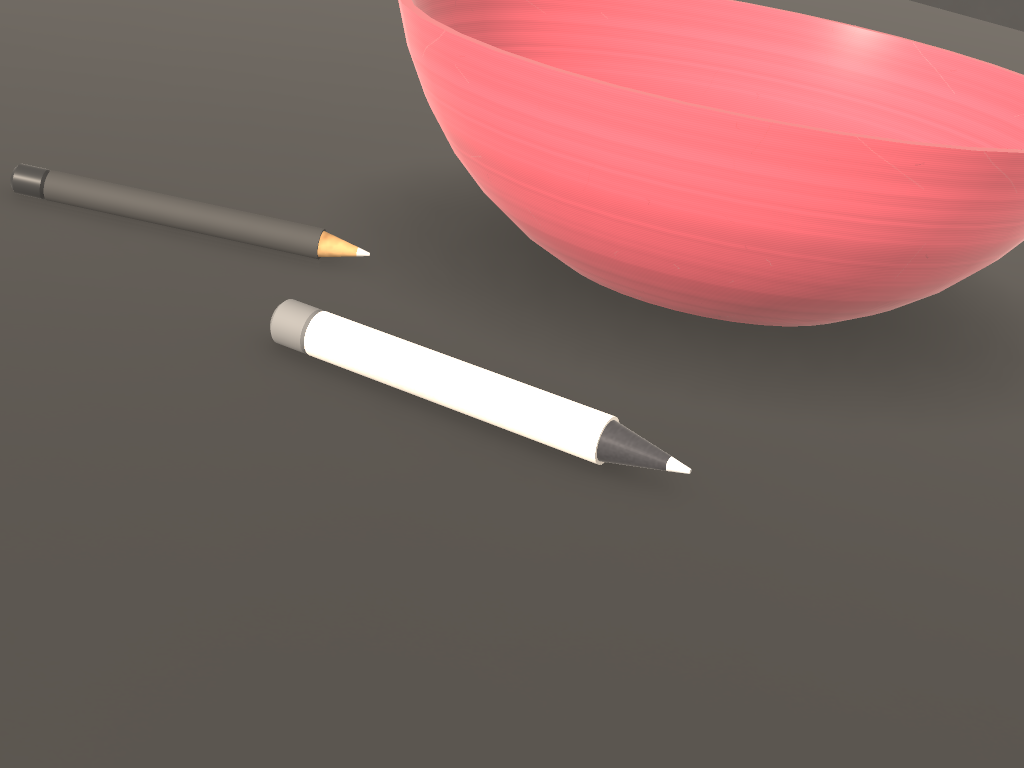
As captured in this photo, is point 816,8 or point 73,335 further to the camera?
point 816,8

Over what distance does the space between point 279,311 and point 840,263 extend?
0.410 feet

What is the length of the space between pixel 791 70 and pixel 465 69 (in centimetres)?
16.3

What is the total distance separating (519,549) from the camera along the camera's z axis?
285 millimetres

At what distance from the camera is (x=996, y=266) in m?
0.517

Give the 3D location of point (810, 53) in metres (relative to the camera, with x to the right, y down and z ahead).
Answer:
(0.090, -0.099, 0.518)

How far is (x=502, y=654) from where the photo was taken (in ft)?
0.828

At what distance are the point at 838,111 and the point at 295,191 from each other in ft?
0.541

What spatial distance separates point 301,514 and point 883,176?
15.2 cm

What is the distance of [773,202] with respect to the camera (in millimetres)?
367

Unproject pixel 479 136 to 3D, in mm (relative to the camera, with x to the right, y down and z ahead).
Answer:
(-7, -57, 399)

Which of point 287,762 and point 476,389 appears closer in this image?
point 287,762

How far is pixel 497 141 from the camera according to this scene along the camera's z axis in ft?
1.289

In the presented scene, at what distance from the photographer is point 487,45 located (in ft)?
1.247

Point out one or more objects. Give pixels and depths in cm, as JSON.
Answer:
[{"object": "pen", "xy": [466, 388], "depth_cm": 33.1}]

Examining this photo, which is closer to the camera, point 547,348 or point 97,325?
point 97,325

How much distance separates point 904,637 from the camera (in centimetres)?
28.0

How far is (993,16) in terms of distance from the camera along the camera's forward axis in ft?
9.467
